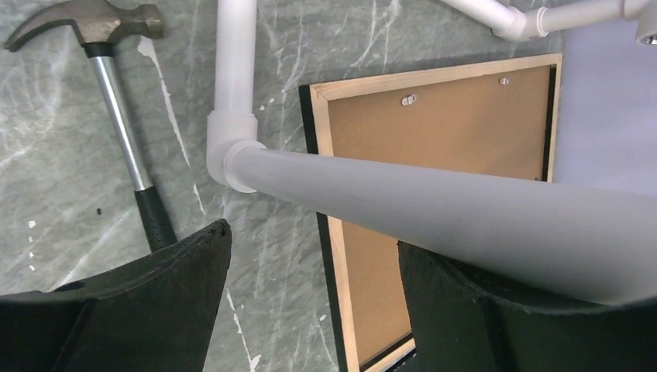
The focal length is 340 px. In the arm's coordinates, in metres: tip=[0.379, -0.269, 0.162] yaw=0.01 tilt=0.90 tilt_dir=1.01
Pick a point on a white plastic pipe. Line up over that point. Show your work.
White plastic pipe: pixel (433, 201)
Going straight down, the gripper lands at: (216, 183)
Gap right in the picture ~ 0.006 m
Gap up in the picture ~ 0.022 m (as if seen from straight overhead; perspective puts the point's pixel below the landing spot)
Picture right, in the arm's axes = (cos(yaw), sin(yaw)) = (cos(0.01), sin(0.01)) = (1.000, 0.010)
Picture up, in the arm's axes = (-sin(yaw), cos(yaw)) = (-0.010, 1.000)
Move = gap right * picture right + gap up * picture up = 0.006 * (1.000, 0.010) + 0.022 * (-0.010, 1.000) = (0.006, 0.022) m
Target = tip + move = (0.379, -0.269) + (0.006, 0.022) = (0.385, -0.247) m
Distance to move = sqrt(0.006**2 + 0.022**2) = 0.023 m
Already lined up (within 0.02 m)? 0.023 >= 0.02, so no
